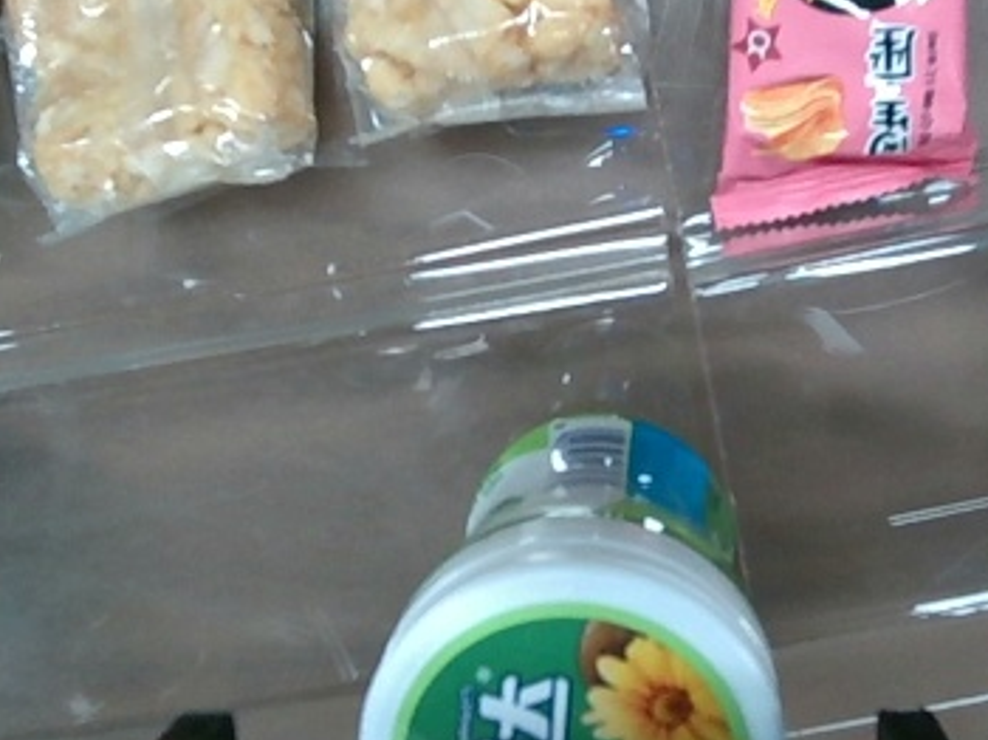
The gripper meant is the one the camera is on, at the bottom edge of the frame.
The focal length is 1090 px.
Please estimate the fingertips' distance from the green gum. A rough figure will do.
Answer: 21 millimetres
